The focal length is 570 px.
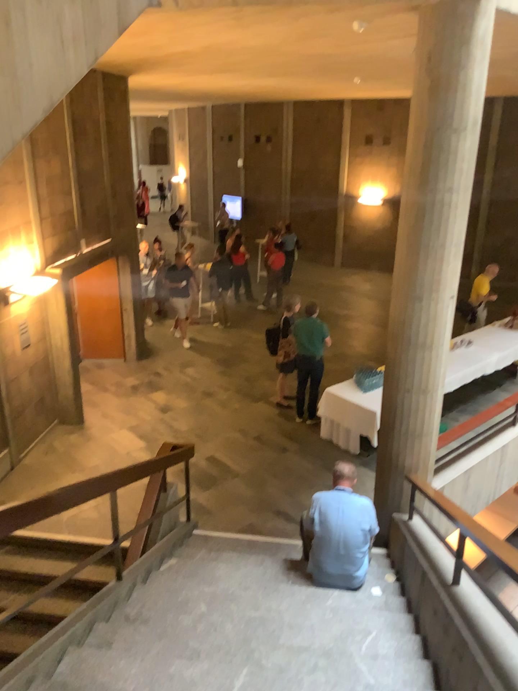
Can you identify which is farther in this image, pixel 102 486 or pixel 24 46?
pixel 102 486

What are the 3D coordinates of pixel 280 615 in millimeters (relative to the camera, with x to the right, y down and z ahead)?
(153, 1869, 3859)

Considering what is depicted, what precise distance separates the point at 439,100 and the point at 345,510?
317 centimetres

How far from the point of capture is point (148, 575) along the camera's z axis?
4.43 meters

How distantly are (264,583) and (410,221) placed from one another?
3.08 m

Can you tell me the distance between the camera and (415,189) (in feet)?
14.6

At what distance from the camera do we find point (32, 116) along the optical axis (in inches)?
115

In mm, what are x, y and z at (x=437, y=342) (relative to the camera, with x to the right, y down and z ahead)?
(1505, 41, 4812)

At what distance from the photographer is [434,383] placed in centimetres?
489

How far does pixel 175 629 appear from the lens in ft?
11.5

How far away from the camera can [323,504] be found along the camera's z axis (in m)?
4.42

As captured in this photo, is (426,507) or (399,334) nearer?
(426,507)

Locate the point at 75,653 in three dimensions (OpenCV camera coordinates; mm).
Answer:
(-983, 1699, 3088)

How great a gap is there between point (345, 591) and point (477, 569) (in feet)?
6.77

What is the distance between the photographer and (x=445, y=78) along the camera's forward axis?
4.22 m

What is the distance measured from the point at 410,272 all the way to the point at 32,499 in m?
3.28

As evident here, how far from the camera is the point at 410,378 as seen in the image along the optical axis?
496 centimetres

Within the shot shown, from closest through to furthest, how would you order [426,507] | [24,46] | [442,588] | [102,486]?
[24,46] → [442,588] → [102,486] → [426,507]

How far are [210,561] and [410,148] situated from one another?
371 centimetres

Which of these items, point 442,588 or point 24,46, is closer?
point 24,46

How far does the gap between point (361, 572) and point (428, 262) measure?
2497 mm

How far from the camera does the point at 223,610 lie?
3881 millimetres

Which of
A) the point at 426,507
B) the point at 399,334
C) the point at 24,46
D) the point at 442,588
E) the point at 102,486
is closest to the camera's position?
the point at 24,46
